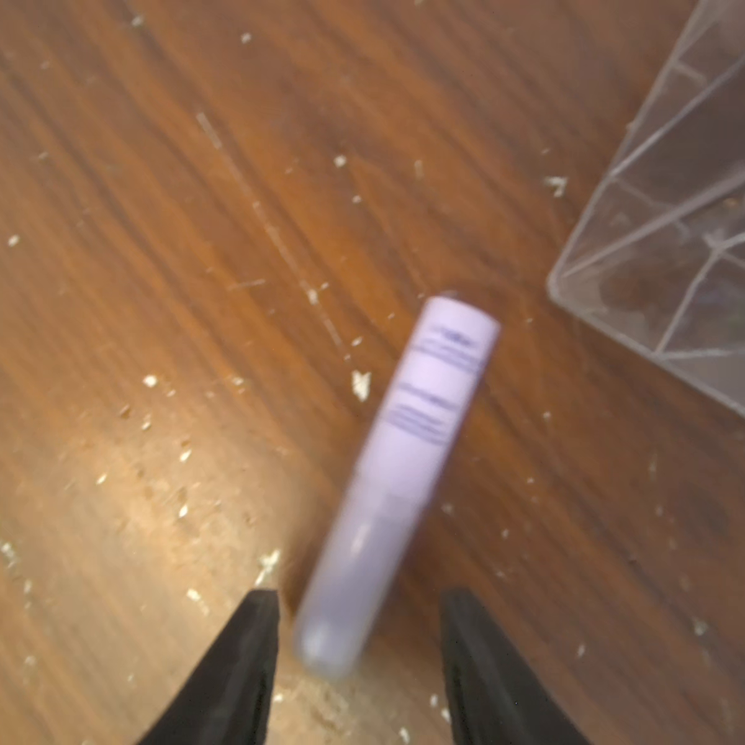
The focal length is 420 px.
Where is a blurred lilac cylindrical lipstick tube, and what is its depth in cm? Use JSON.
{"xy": [421, 438], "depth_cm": 10.3}
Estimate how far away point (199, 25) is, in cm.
11.9
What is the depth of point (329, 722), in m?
0.110
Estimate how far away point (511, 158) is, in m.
0.115
